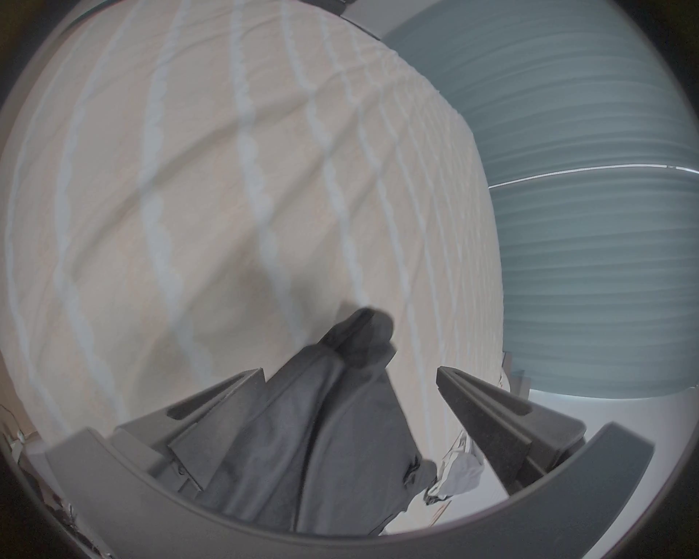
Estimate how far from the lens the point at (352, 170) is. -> 196 mm
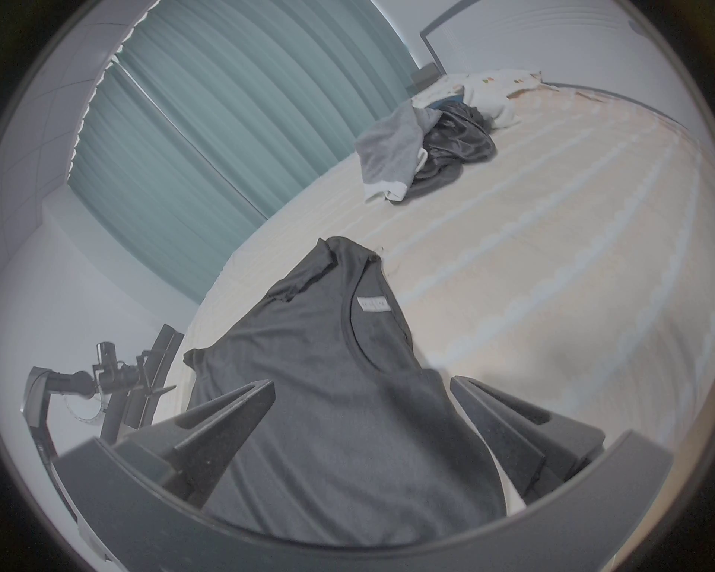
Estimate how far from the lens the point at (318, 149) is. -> 1222 mm
